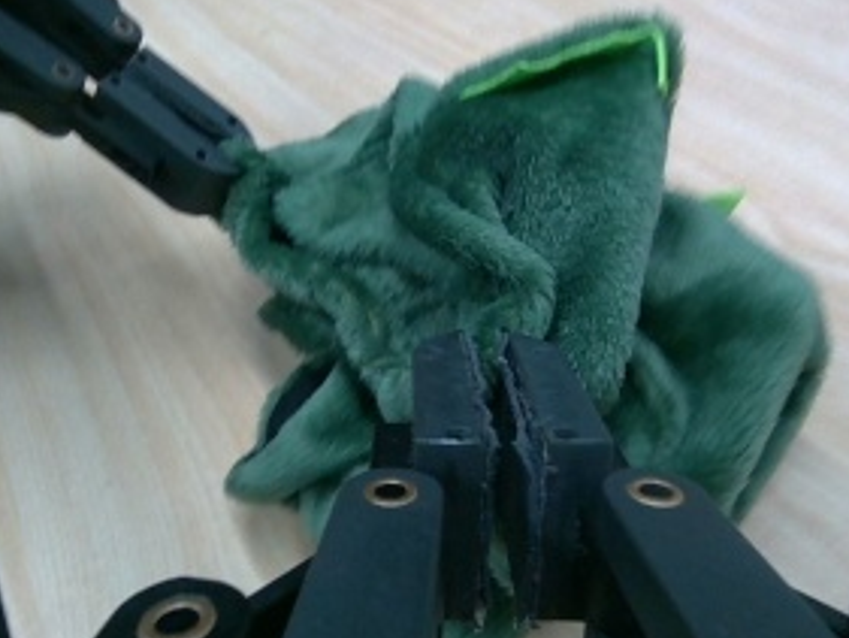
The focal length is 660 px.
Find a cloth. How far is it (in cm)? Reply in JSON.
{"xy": [475, 216], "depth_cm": 13.9}
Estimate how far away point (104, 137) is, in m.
0.170
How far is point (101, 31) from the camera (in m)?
0.172
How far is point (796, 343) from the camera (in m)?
0.133
